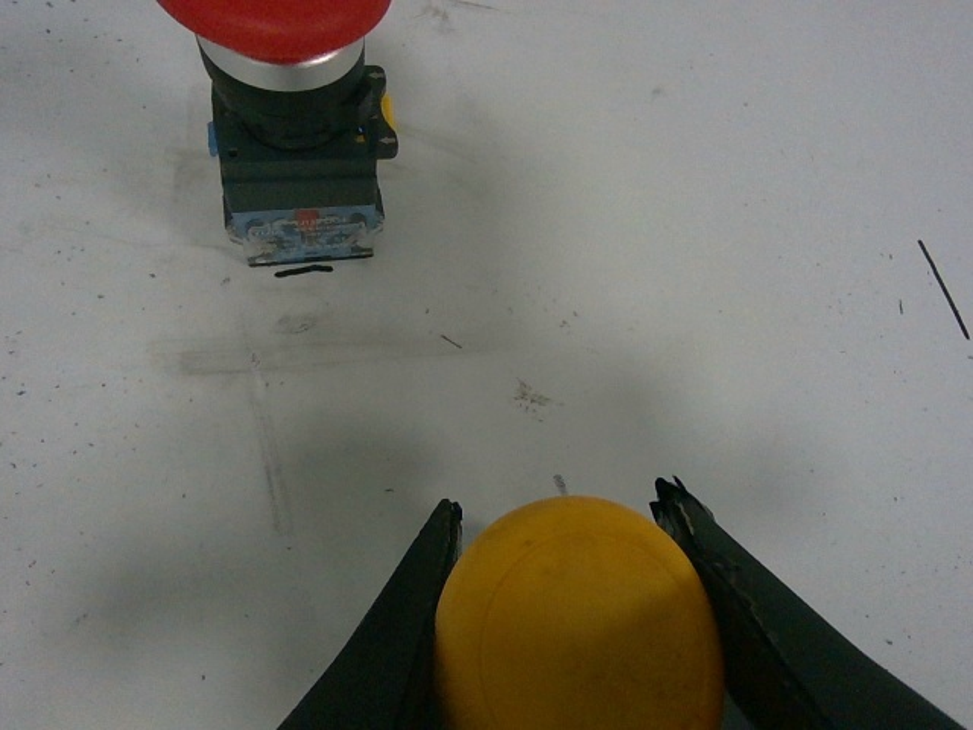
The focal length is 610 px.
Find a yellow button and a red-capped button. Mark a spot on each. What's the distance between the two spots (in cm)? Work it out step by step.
Yellow button: pixel (575, 622), depth ≈ 7.2 cm
Red-capped button: pixel (282, 31), depth ≈ 9.3 cm
Gap across the image ≈ 9.3 cm
Depth gap = 9.3 - 7.2 = 2.1 cm
Straight-line distance = √(gap across the image² + depth gap²) = √(9.3² + 2.1²) = 9.5 cm
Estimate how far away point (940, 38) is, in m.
0.25
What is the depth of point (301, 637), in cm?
13.0
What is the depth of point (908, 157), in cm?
22.2
